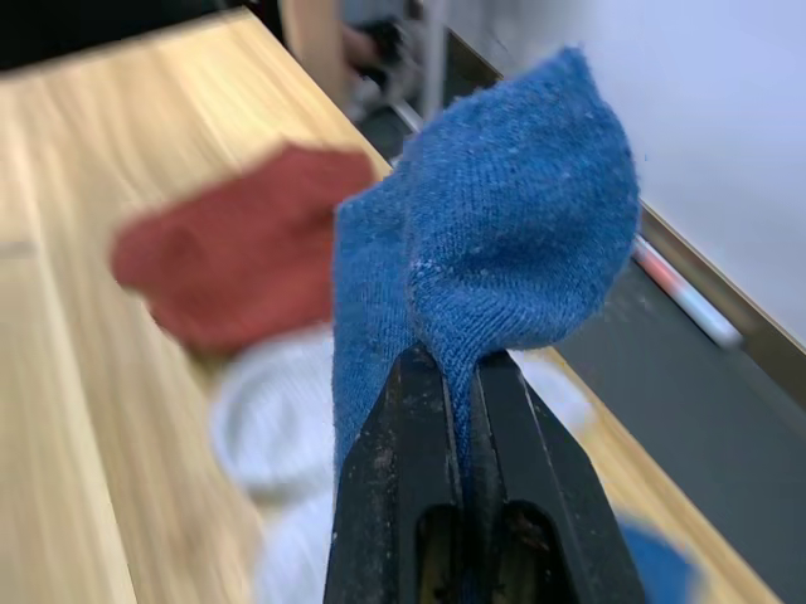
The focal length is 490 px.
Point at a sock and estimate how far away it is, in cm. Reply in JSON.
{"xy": [494, 239], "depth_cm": 9.1}
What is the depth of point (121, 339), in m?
0.290
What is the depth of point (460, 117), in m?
0.098
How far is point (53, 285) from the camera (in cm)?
31.3
